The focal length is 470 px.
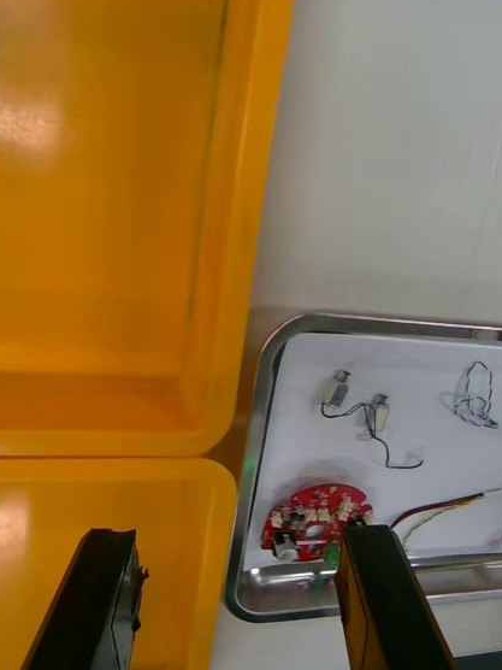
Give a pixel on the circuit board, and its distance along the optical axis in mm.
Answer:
[316, 517], 375 mm

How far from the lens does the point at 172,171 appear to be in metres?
0.283

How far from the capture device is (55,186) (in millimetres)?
271

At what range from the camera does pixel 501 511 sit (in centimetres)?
45.0

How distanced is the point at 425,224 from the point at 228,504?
233 millimetres

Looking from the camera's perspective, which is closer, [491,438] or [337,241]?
[337,241]

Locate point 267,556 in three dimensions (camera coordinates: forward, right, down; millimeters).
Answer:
(397, 14, 184)

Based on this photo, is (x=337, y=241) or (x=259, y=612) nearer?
(x=337, y=241)

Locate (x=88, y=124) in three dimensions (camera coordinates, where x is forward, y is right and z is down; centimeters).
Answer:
(26.4, -9.3, -12.0)

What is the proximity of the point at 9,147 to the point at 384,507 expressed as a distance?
15.28 inches

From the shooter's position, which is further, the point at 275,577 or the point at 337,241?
the point at 275,577

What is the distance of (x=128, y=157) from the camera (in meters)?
0.275

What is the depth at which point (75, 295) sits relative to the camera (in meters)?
0.293

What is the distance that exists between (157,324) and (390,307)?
0.559 ft

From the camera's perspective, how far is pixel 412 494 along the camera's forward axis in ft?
1.360

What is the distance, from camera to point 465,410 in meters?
0.399

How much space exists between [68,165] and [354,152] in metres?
0.179

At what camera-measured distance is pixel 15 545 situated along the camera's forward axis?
0.338 m
